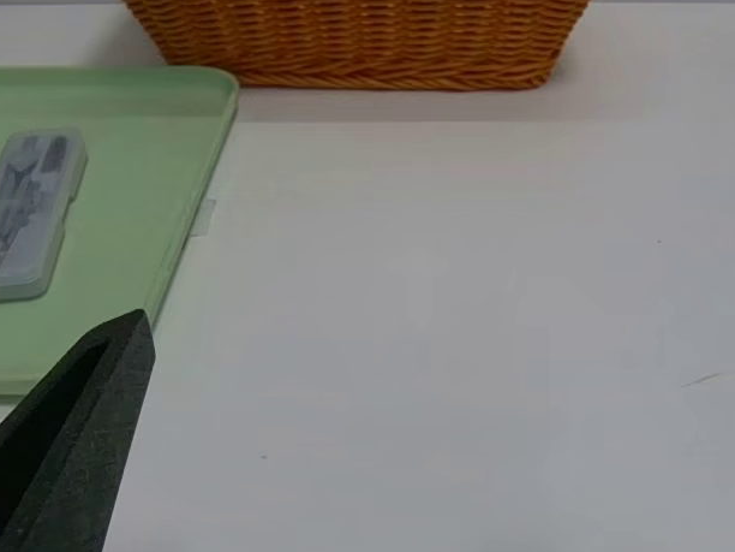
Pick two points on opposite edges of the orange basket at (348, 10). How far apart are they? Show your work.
Physical size: about 24.3 cm
Edge pixels: (129, 10), (584, 10)
Size in the image = 584 - 129 = 455 px
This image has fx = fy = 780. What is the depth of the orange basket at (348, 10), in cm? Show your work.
Depth = focal length * physical size / size in the image = 780 * 24.3 / 455 = 41.7 cm
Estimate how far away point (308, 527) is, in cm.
22.4
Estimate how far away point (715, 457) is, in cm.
24.1
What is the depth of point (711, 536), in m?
0.220
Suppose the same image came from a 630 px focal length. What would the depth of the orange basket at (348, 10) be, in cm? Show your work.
Depth = focal length * physical size / size in the image = 630 * 24.3 / 455 = 33.6 cm
